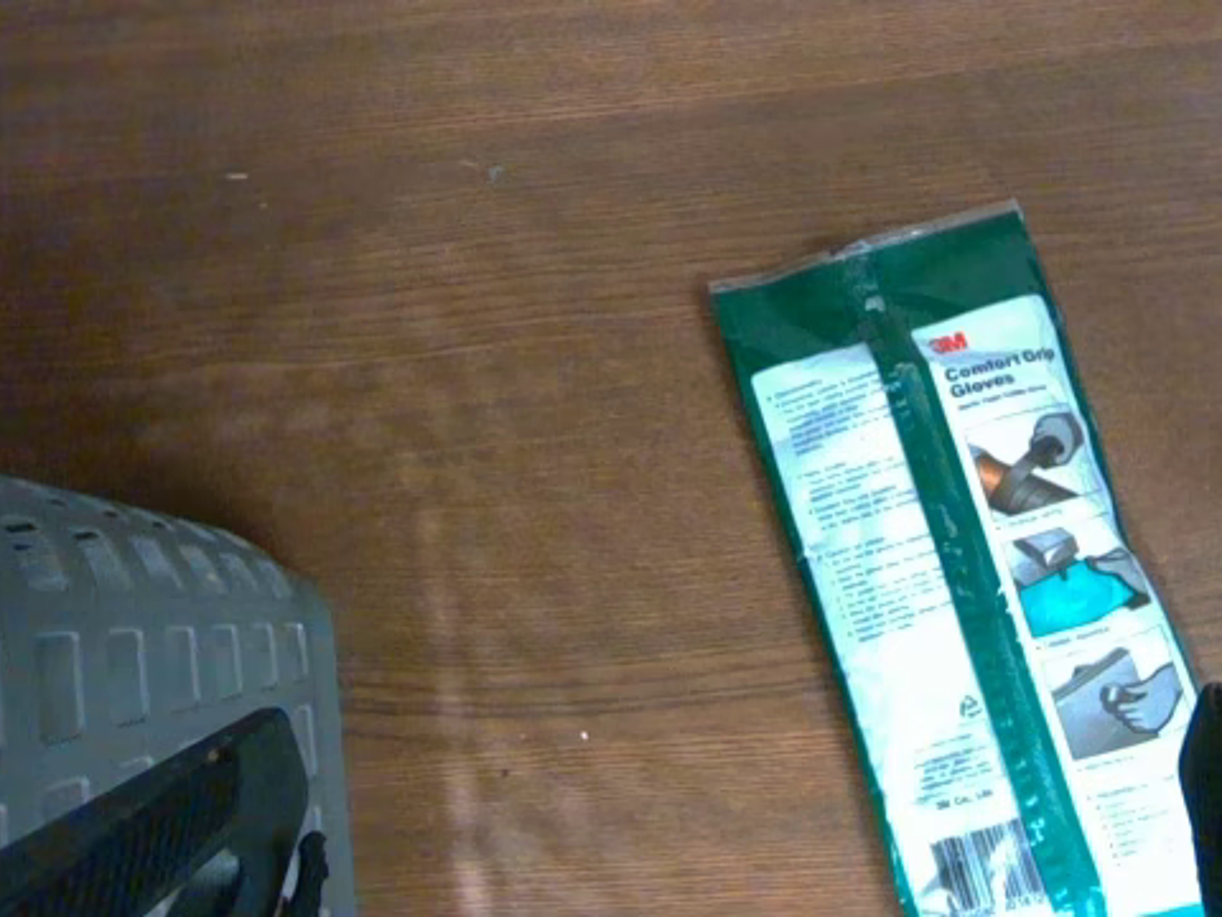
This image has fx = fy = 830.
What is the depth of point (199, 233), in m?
0.39
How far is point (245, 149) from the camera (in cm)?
39.8
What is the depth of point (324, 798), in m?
0.09
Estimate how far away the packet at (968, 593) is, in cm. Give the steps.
Actual span: about 12.5 cm
Edges: (828, 638), (1127, 544)
Apparent span = sqrt((1127 - 828)^2 + (638 - 544)^2) = 313 px
Distance = focal length * actual span / apparent span = 830 * 12.5 / 313 = 33.1 cm
